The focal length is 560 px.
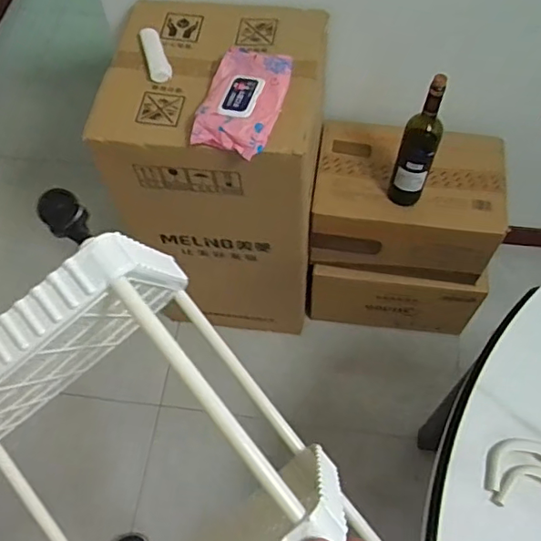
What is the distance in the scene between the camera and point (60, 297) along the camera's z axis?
0.39 m

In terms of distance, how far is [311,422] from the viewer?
5.573ft

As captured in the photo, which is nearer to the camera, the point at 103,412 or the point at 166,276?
the point at 166,276

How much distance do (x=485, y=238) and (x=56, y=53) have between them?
81.05 inches

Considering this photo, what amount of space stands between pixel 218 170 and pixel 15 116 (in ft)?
5.09

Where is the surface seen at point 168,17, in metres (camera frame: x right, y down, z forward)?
(-0.203, -0.506, 1.112)

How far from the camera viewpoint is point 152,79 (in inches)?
40.25

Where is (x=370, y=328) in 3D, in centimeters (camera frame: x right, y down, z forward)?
(29.8, 17.3, 166.0)

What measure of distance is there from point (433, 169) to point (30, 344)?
1080mm

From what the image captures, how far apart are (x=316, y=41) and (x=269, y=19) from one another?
0.11m

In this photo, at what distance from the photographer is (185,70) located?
1044mm

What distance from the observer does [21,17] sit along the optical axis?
2.46m

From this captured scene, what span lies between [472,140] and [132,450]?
1146 millimetres

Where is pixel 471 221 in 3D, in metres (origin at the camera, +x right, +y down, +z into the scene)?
(0.433, -0.105, 1.198)

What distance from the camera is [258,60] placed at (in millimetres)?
988

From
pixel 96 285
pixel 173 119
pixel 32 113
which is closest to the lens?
pixel 96 285

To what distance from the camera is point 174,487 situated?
4.619ft

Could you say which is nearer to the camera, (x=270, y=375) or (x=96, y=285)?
(x=96, y=285)

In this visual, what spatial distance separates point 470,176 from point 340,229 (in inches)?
12.44

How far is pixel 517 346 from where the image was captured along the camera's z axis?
1.02m

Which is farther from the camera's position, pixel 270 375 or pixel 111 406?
pixel 270 375

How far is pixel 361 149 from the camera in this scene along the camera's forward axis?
1.35 metres

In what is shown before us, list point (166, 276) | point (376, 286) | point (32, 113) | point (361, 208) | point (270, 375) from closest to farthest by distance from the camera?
1. point (166, 276)
2. point (361, 208)
3. point (376, 286)
4. point (270, 375)
5. point (32, 113)
